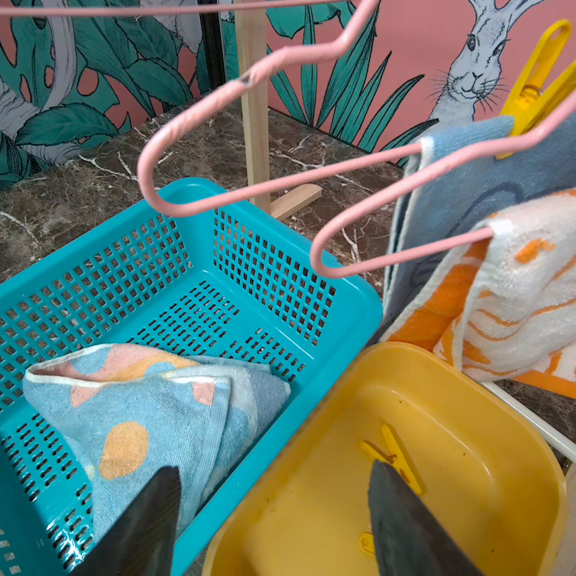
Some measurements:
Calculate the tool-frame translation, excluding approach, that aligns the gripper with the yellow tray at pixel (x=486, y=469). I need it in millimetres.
187 millimetres right, 162 millimetres down

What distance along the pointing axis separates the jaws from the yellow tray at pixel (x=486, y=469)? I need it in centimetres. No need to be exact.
13 centimetres

